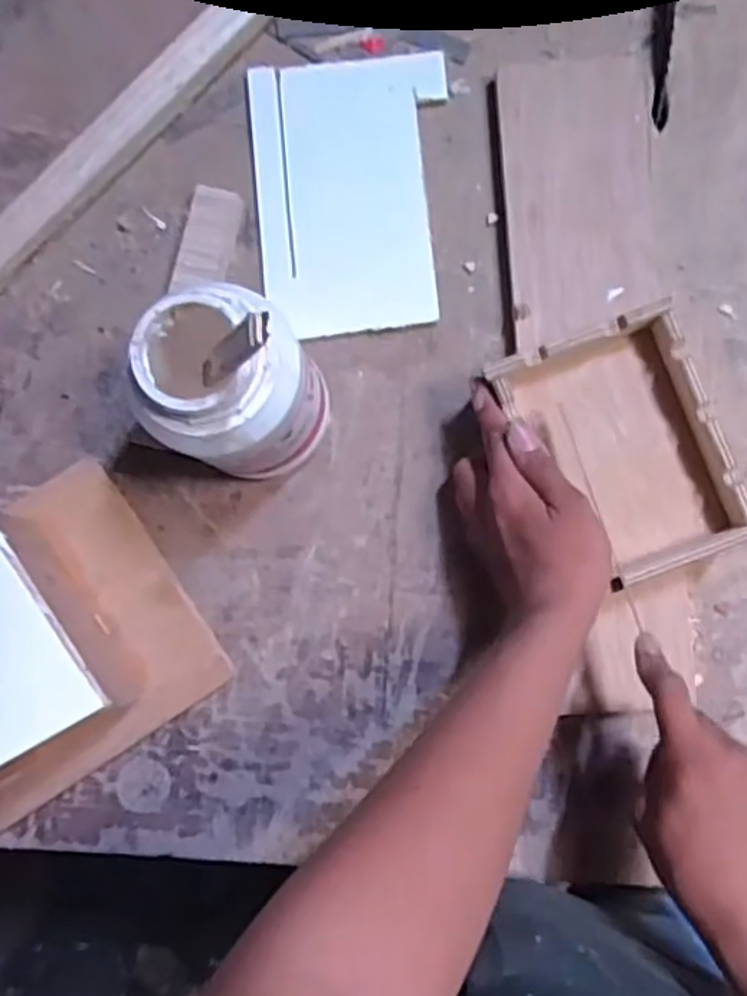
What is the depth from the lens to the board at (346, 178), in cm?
57.2
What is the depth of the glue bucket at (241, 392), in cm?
48.1
